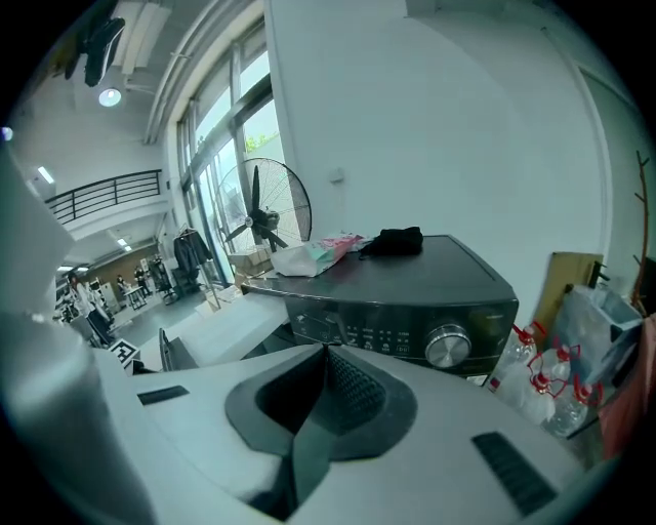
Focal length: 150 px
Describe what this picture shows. A wide-angle view from a gripper shows a dark front-panel appliance with a silver dial against a white wall, with a fan, tall windows and a large open room to the left and clear plastic bottles to the right.
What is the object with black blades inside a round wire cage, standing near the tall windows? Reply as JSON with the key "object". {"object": "fan"}
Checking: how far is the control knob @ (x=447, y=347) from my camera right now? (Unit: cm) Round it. 16 centimetres.
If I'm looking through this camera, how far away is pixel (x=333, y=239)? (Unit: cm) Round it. 45 centimetres.
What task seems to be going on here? The gripper seems to be working at a washer or dryer, perhaps to handle laundry or use its controls.
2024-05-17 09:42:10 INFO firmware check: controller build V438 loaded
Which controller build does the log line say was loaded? Build V438
